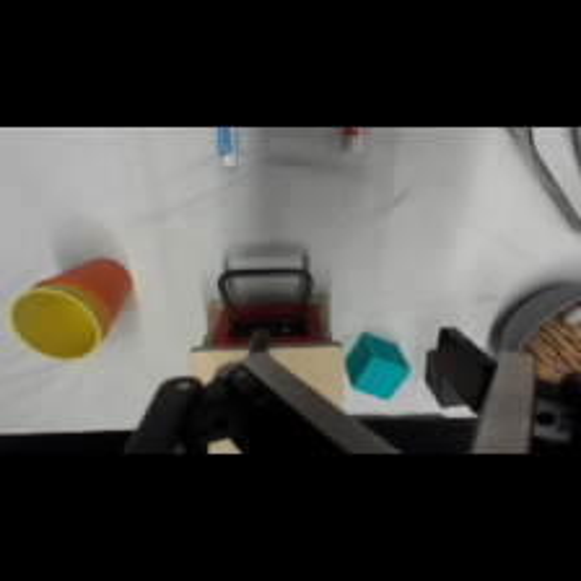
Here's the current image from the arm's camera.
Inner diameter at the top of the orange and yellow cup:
7.2 cm
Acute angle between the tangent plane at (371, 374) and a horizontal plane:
2°
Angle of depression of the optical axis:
65°
